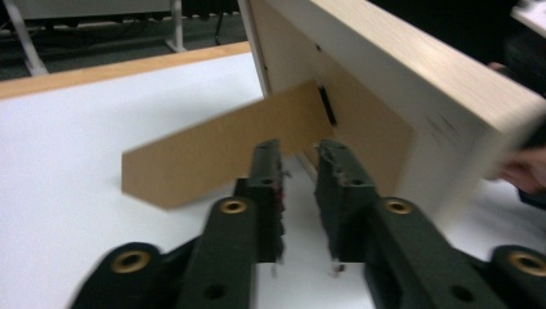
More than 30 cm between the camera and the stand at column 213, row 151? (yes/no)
no
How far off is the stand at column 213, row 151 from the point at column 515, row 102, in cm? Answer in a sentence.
The actual distance between the point at column 515, row 102 and the stand at column 213, row 151 is close to 18.1 cm.
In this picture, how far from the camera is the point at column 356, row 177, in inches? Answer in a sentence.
The estimated depth of the point at column 356, row 177 from the camera is 3.2 in.
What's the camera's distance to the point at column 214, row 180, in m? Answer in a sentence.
The range from the camera to the point at column 214, row 180 is 0.227 m.
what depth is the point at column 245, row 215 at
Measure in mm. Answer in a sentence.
The camera is separated from the point at column 245, row 215 by 69 mm.
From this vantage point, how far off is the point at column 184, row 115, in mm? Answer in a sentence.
The point at column 184, row 115 appears at a camera distance of 350 mm.
